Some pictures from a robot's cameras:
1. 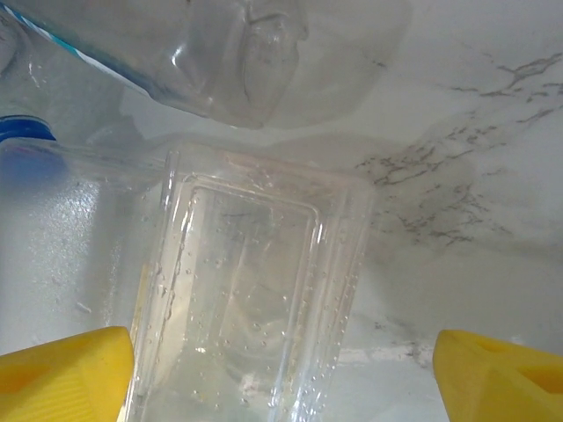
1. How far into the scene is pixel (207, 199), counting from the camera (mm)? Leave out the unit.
146
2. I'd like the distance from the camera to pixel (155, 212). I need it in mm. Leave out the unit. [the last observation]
154
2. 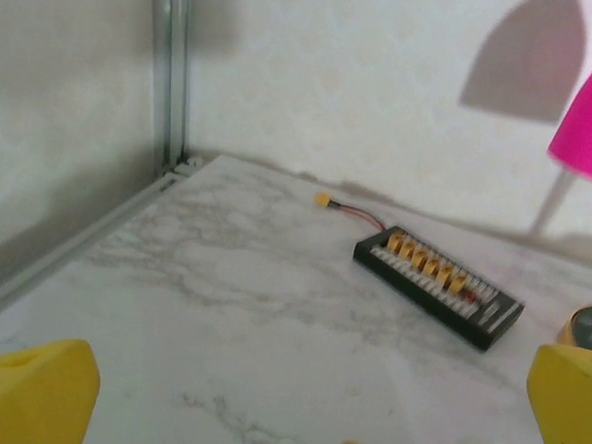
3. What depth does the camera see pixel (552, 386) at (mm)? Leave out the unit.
86
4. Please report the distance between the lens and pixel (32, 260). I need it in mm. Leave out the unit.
397
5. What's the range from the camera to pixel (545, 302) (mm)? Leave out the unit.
401
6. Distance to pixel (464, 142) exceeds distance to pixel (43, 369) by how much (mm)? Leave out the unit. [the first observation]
50
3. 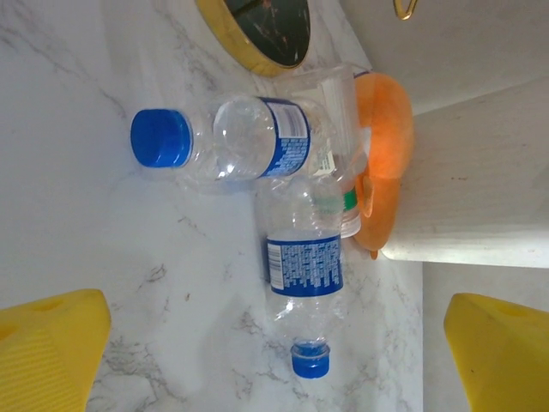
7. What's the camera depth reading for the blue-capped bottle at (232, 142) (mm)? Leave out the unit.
191
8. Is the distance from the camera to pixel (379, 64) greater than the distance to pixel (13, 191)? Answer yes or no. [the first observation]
No
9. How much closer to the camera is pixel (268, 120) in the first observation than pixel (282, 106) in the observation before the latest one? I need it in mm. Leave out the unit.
372
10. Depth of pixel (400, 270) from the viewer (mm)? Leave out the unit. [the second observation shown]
376
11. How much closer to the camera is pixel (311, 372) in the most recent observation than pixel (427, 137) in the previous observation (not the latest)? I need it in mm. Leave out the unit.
215
